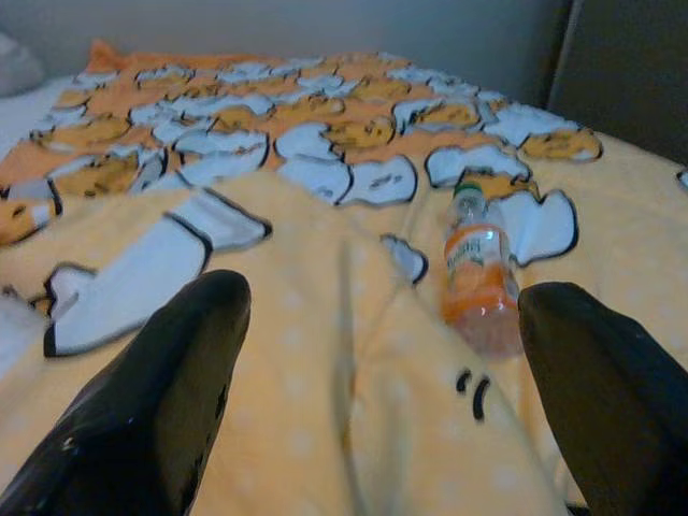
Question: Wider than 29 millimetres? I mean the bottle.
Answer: yep

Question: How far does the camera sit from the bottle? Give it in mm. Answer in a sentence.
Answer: From the viewpoint of this photo, the bottle is 310 millimetres away.

